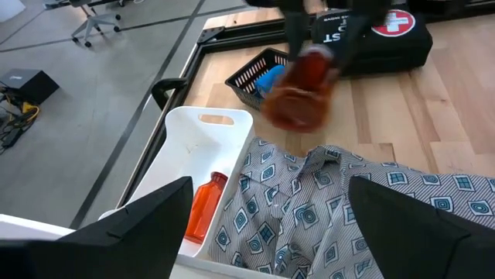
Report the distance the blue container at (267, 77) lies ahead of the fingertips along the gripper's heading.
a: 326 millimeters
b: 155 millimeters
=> a: 326 millimeters
